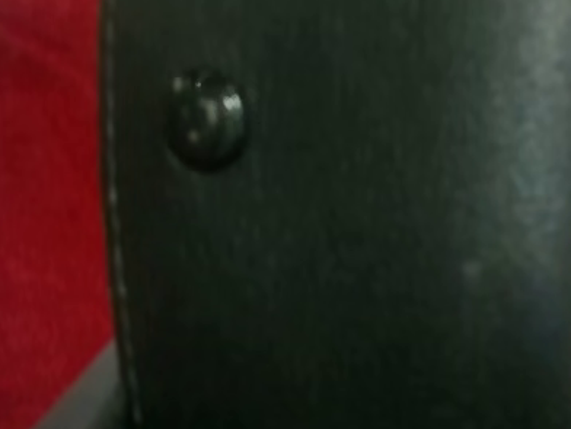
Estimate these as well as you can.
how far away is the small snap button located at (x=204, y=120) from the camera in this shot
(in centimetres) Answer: about 8.0 centimetres
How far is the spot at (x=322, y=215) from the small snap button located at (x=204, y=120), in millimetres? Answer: about 13 millimetres
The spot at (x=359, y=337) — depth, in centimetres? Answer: about 8.1 centimetres
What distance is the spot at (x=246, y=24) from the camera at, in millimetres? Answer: about 76 millimetres
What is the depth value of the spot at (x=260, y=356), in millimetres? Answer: about 86 millimetres
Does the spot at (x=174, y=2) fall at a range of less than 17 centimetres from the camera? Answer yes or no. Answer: yes
